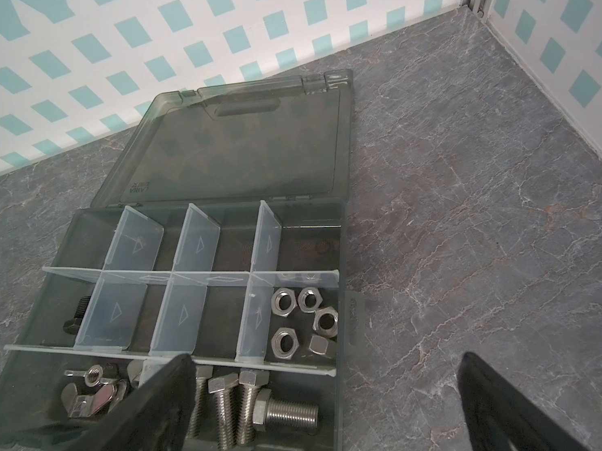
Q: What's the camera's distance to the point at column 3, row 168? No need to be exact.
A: 20 in.
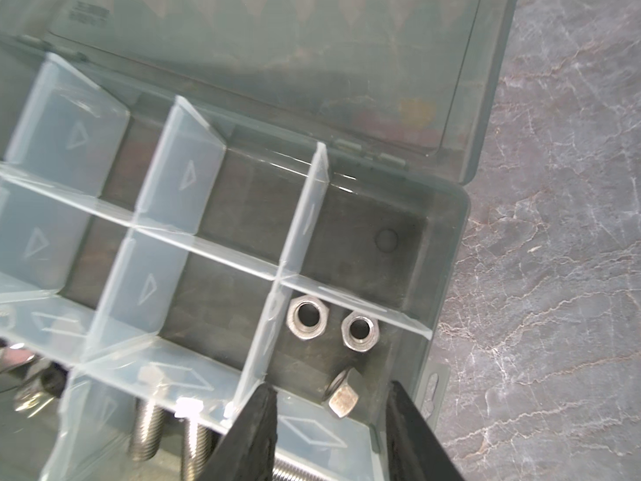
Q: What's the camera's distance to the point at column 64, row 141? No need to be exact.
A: 7 in.
